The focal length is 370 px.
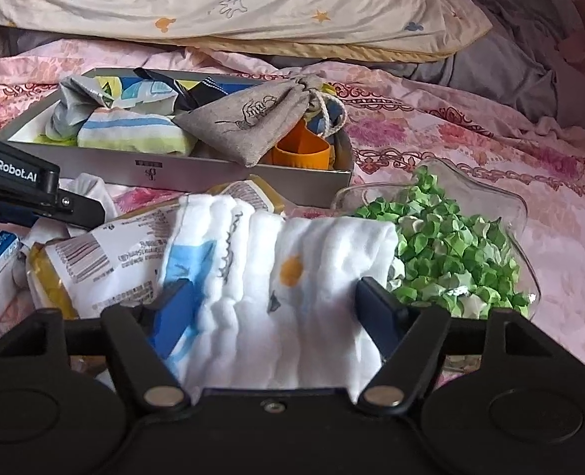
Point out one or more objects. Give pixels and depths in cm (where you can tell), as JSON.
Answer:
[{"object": "orange cup", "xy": [302, 153]}, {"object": "yellow packet", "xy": [94, 263]}, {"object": "folded white quilted cloth", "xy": [279, 278], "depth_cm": 14.8}]

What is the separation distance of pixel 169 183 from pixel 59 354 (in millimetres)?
258

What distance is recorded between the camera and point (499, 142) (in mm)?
578

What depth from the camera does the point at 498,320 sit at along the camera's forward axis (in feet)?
0.27

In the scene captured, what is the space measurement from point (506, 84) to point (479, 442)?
2.493 feet

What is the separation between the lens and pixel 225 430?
5.3cm

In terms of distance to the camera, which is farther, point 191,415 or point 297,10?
point 297,10

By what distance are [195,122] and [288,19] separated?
347 millimetres

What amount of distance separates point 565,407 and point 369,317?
81mm

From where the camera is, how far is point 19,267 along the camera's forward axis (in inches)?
8.65

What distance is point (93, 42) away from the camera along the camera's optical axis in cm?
48.6

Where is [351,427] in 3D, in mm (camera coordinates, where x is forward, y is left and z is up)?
(54, -9, -30)

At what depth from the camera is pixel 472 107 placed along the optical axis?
0.59 meters

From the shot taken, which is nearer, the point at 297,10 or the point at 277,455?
the point at 277,455

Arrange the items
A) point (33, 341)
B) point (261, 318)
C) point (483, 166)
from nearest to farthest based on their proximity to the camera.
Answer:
point (33, 341)
point (261, 318)
point (483, 166)

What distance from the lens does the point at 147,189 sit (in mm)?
312

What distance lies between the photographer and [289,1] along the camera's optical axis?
1.773ft

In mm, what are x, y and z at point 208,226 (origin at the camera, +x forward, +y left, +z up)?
(160, 37, 5)
